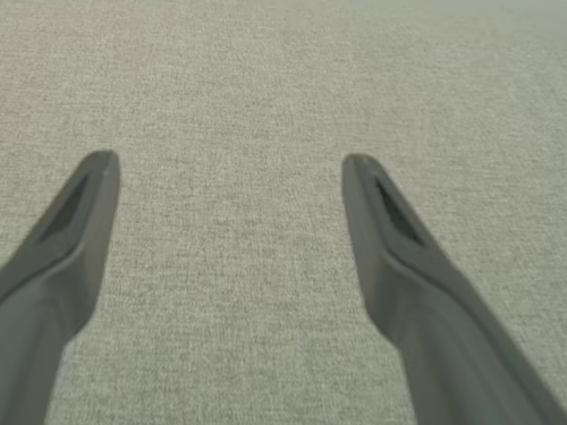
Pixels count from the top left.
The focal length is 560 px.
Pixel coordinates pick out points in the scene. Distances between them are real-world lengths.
How far do you reckon the spot at column 195, row 150 is from the spot at column 566, row 275? -> 16.8 centimetres
Along the viewing direction, how far away is the spot at column 251, row 285? -> 21.6 centimetres
I'm checking: the spot at column 195, row 150 further than 14 centimetres from the camera? -> Yep
Need the closer of the spot at column 365, row 364 and the spot at column 566, row 275 to the camera. -> The spot at column 365, row 364
depth of the spot at column 507, row 245 -> 25.3 centimetres
